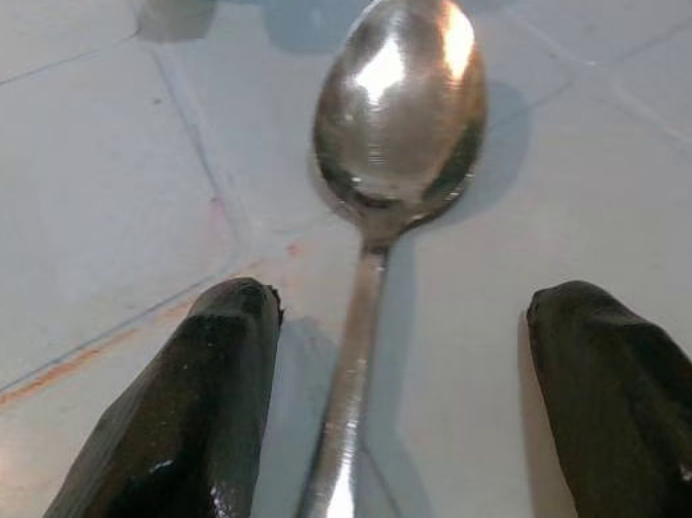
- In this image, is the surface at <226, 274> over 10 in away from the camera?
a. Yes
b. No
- b
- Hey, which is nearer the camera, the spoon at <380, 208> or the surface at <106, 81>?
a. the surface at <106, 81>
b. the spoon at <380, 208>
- b
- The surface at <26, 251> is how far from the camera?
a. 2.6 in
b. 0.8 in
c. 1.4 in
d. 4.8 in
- d
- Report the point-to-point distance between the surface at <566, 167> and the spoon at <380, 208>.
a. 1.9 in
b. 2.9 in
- a
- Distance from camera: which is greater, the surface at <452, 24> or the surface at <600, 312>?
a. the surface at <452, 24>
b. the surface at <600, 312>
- a
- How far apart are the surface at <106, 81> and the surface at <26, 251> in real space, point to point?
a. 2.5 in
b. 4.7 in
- a
